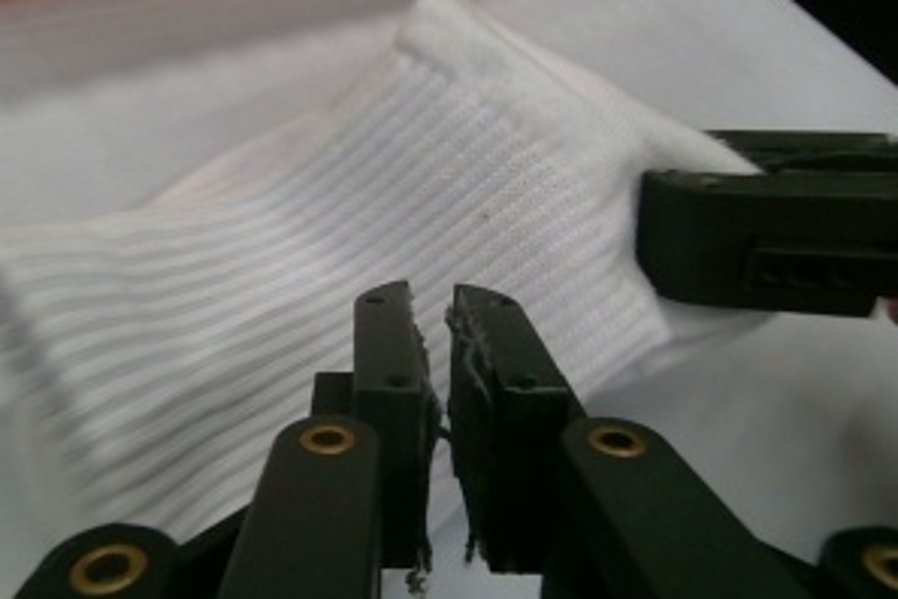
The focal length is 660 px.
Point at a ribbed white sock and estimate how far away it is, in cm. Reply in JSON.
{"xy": [167, 307], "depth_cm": 10.3}
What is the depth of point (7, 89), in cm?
15.1
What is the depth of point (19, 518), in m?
0.11
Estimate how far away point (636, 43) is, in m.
0.25
